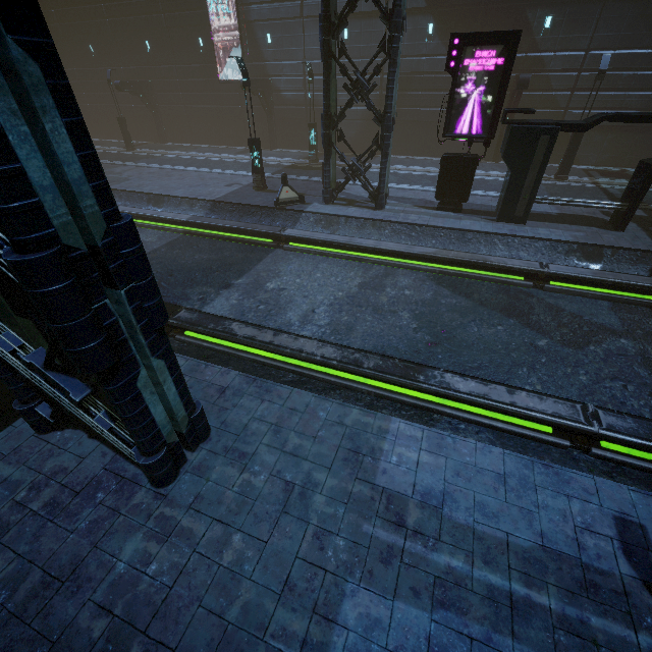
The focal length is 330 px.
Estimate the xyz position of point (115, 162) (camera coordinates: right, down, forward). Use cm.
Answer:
(-1589, -1235, 2462)

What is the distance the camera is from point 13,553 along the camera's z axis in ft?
13.8

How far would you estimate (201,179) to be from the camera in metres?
20.0

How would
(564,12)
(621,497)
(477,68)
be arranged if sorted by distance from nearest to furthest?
(621,497) < (477,68) < (564,12)

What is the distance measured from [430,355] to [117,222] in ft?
24.7

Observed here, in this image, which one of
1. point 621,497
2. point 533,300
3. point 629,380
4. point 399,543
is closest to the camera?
point 399,543

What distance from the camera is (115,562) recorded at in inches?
161

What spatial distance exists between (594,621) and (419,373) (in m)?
4.31

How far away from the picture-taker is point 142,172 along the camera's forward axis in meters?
21.8

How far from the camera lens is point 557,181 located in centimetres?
1873

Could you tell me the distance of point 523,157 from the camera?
39.7ft

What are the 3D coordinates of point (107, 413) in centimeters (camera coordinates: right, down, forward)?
(-308, 123, 459)

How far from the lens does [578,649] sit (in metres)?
3.44

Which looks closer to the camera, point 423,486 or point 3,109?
point 3,109

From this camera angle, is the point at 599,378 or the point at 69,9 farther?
the point at 69,9

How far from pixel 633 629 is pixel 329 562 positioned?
336 cm

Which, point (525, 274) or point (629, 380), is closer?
point (629, 380)

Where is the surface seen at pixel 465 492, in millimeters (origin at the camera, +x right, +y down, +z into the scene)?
(2025, 2425, 4746)

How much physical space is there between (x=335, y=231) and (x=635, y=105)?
2057 cm

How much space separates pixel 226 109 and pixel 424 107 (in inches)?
657

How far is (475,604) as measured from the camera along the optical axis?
3736 mm

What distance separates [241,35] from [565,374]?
30.7 metres

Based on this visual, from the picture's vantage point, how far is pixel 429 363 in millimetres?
8469
